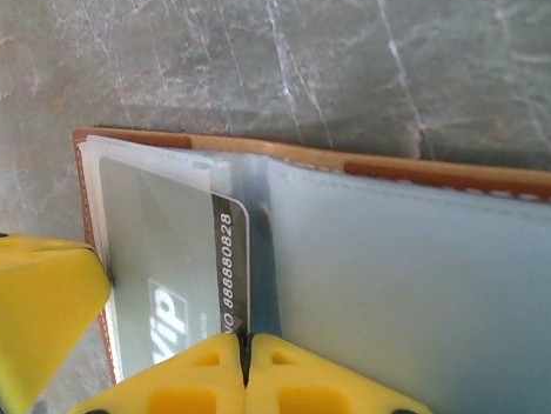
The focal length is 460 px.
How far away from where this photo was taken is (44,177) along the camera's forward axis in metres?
0.175

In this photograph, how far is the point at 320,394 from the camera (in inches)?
2.87

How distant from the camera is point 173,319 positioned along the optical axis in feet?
0.352

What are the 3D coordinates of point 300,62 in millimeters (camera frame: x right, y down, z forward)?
(4, -25, 78)

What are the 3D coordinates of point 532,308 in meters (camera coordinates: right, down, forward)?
(0.031, 0.012, 0.057)

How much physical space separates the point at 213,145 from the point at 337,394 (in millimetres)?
54

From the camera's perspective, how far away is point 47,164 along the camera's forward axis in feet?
0.553

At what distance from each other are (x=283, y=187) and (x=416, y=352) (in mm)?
33

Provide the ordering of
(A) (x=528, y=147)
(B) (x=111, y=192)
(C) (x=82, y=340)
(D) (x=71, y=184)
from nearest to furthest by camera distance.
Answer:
(A) (x=528, y=147) < (B) (x=111, y=192) < (D) (x=71, y=184) < (C) (x=82, y=340)

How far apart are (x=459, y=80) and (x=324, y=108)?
0.074 feet

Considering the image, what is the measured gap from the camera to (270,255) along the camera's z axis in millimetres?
84

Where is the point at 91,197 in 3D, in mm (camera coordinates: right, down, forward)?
(-55, -3, 134)

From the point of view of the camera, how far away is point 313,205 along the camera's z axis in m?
0.075

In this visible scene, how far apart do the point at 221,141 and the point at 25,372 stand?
6.9cm

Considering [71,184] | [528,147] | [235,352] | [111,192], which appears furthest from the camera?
[71,184]

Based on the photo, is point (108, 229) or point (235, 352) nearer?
point (235, 352)

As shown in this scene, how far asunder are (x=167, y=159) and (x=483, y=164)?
62 mm

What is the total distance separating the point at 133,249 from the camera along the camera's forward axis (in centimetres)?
11.6

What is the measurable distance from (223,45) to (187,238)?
4.0cm

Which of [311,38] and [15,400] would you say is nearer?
[311,38]

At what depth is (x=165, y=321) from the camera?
0.362ft

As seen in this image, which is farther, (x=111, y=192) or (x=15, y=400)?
(x=111, y=192)

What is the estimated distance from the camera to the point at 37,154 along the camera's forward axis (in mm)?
174
